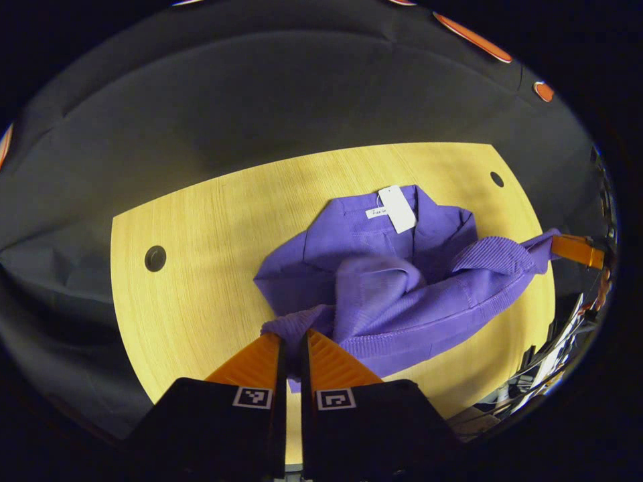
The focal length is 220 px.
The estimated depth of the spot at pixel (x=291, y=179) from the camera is 0.400m.
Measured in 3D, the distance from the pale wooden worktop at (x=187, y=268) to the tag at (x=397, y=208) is 0.420m.
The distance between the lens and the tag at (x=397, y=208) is 0.370m.
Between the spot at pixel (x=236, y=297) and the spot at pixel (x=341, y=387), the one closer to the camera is the spot at pixel (x=341, y=387).
